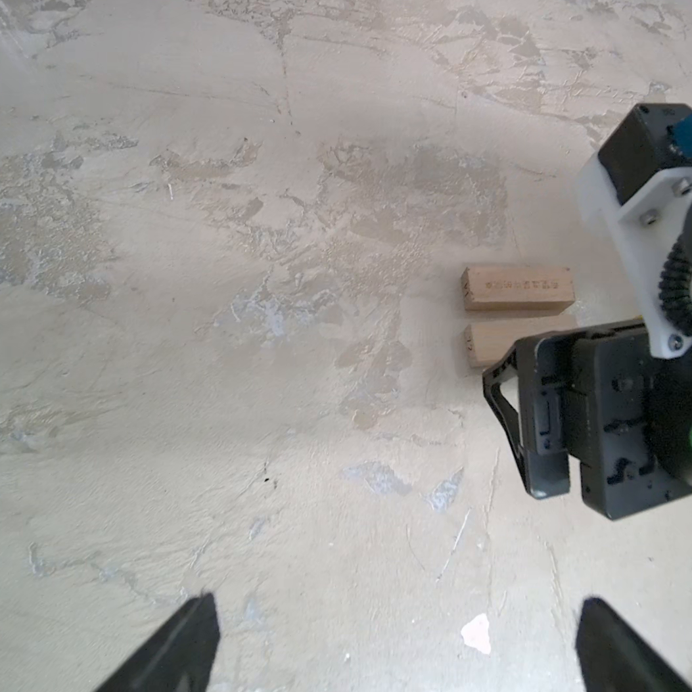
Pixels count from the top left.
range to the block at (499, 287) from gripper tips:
0.228 metres
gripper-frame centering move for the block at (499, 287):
right 0.072 metres, down 0.023 metres
